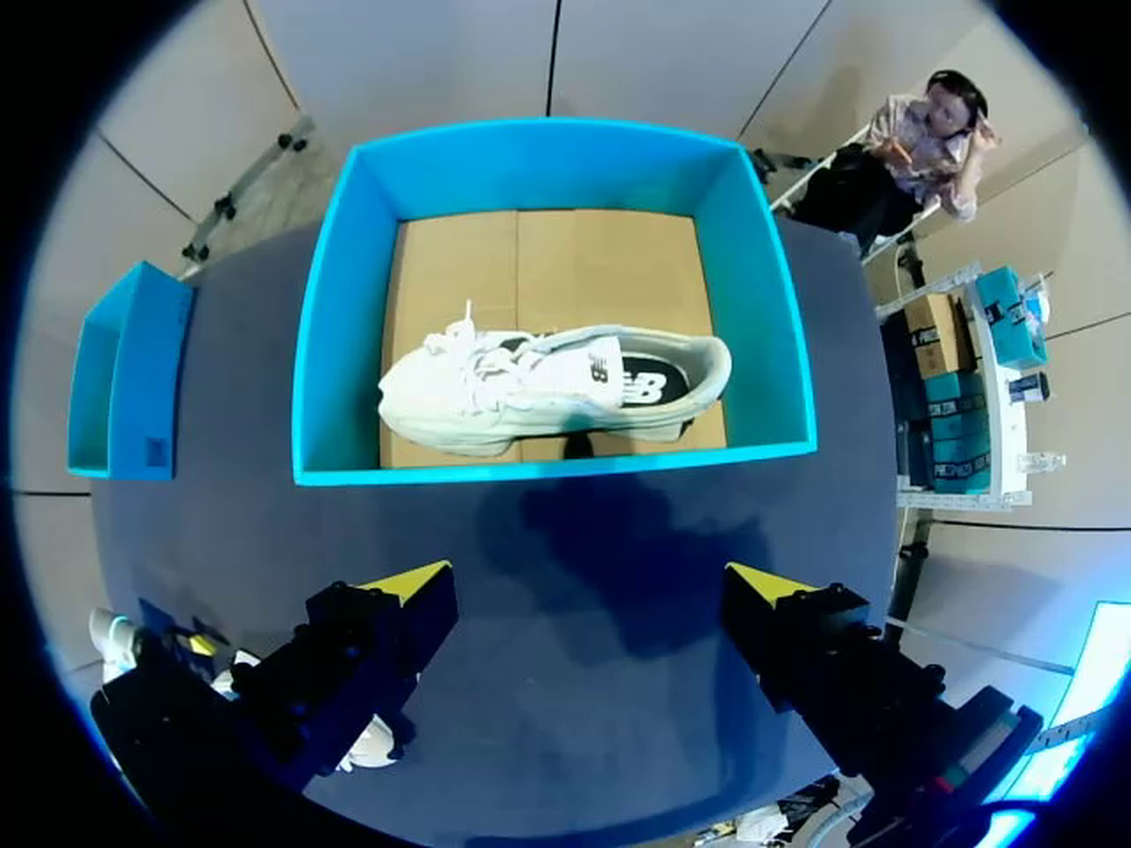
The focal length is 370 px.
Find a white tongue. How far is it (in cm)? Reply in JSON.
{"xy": [587, 370], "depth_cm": 25.6}
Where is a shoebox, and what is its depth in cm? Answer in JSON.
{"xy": [568, 181], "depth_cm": 32.2}
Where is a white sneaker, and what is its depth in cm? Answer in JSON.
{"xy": [469, 393], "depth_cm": 26.1}
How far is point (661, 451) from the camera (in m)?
0.363
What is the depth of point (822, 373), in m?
0.405
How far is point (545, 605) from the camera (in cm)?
34.0
